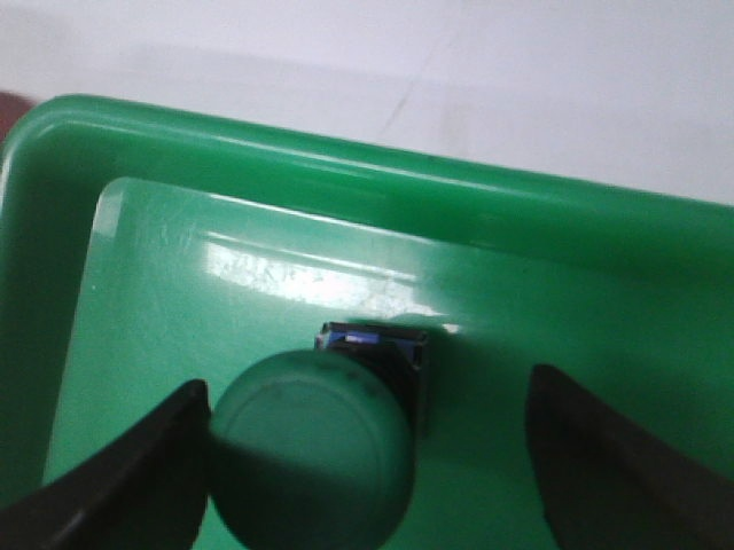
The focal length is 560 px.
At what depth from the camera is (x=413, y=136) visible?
0.575 ft

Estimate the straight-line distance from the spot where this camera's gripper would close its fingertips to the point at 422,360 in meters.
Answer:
0.033

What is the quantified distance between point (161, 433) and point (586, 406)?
0.227 ft

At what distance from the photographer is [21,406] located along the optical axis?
0.611 feet

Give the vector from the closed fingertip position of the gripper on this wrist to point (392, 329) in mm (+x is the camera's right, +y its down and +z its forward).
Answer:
(5, -13, 40)

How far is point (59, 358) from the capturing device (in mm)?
194

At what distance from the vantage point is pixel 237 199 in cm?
18.5

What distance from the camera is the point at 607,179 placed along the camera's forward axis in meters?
0.163

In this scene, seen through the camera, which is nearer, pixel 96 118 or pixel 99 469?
pixel 99 469

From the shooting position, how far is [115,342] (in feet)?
0.635

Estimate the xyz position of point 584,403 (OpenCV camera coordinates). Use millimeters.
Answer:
(37, 24, 95)

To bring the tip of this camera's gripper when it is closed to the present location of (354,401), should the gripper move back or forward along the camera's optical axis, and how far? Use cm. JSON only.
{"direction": "back", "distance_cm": 1.8}

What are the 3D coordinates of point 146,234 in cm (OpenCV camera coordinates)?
(-7.4, -0.9, 19.2)

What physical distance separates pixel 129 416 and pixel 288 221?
0.281 ft

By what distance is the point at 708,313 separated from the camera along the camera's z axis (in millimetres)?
158

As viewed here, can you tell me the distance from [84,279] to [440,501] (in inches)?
5.47

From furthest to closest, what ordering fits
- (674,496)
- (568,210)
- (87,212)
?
1. (87,212)
2. (568,210)
3. (674,496)

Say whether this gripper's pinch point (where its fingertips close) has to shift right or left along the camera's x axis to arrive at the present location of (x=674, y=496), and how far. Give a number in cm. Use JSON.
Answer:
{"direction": "right", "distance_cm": 3.5}

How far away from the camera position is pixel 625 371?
162 millimetres

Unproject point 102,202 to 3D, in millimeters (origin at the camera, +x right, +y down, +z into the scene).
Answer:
(-89, -20, 195)

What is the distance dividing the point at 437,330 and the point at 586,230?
5.3cm

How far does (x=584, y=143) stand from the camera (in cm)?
16.5

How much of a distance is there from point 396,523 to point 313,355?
0.032 m

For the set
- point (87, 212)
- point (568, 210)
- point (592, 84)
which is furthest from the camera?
point (87, 212)

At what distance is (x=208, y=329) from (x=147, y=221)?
4.2 centimetres

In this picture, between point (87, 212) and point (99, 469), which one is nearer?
point (99, 469)

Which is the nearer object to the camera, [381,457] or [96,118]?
[381,457]
